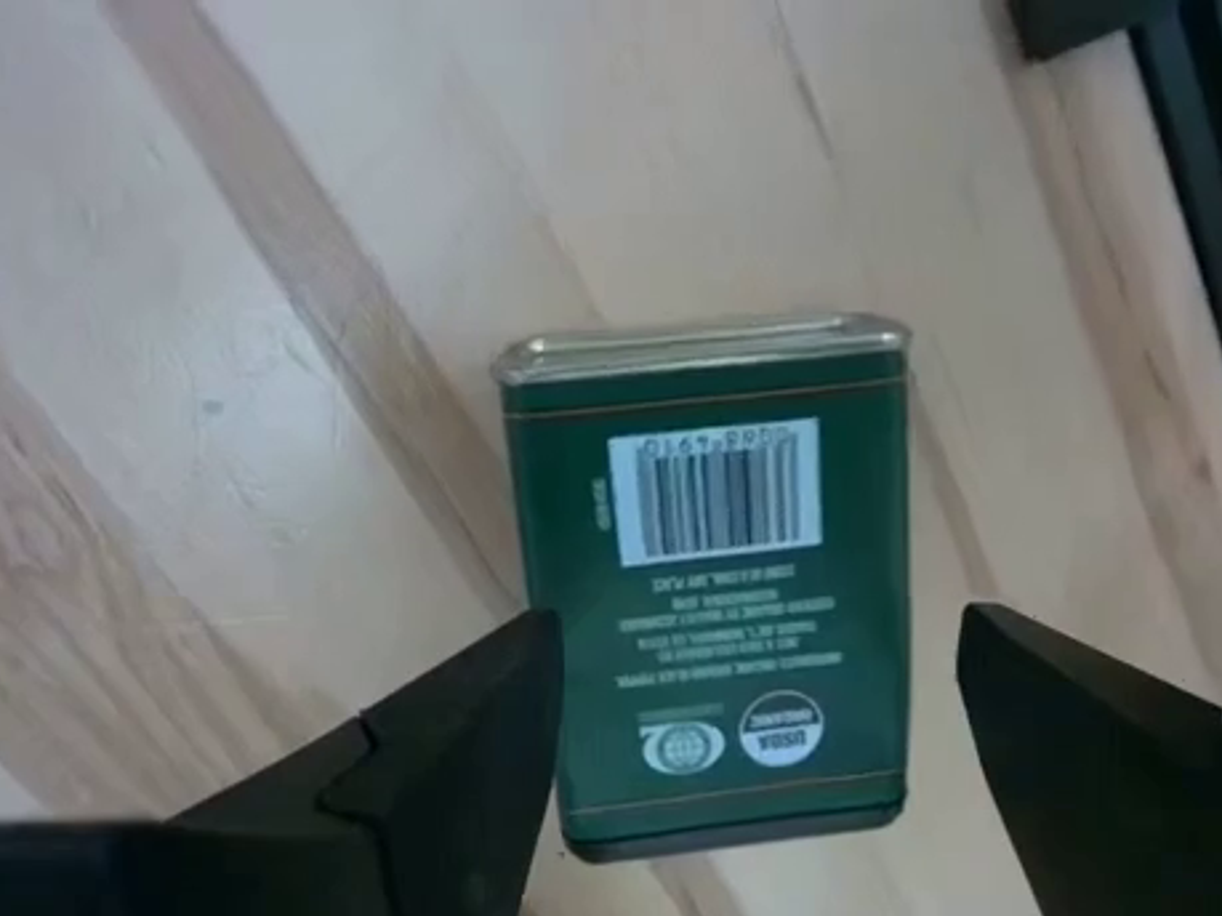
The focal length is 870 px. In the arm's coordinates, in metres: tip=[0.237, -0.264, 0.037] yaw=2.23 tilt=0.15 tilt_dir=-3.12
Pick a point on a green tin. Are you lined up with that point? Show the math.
Green tin: pixel (706, 438)
Going straight down, the gripper lands at: (758, 594)
Gap right in the image ≈ -0.009 m
Gap up in the image ≈ 0.023 m
Image right, in the arm's axes = (cos(yaw), sin(yaw)) = (cos(2.23), sin(2.23)) = (-0.612, 0.790)
Image up, in the arm's axes = (-sin(yaw), cos(yaw)) = (-0.790, -0.612)
Move = gap right × image right + gap up × image up = -0.009 × (-0.612, 0.790) + 0.023 × (-0.790, -0.612) = (-0.013, -0.021) m
Target = tip + move = (0.237, -0.264) + (-0.013, -0.021) = (0.224, -0.285) m
Distance to move = √((-0.013)² + (-0.021)²) = 0.025 m
Lined up (within 0.02 m)? 0.025 ≥ 0.02, so no
